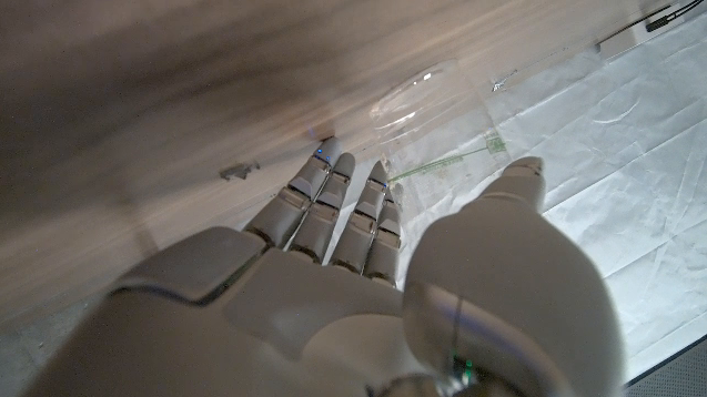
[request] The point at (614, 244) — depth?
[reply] From where the picture was taken, the point at (614, 244) is about 0.657 m away.
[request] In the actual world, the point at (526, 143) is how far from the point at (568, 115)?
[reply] The segment joining the point at (526, 143) and the point at (568, 115) has a length of 0.133 m.
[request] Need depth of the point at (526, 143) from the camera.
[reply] From the viewpoint of this photo, the point at (526, 143) is 0.638 m away.
